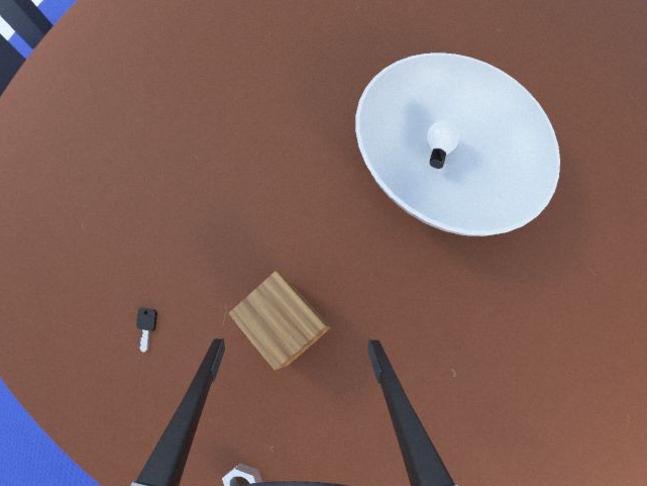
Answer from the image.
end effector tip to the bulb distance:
18.4 cm.
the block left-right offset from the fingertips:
1.1 cm to the left.
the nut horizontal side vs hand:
Left.
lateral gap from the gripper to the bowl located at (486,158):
16.1 cm to the right.
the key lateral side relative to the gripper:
Left.
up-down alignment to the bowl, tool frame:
9.3 cm up.
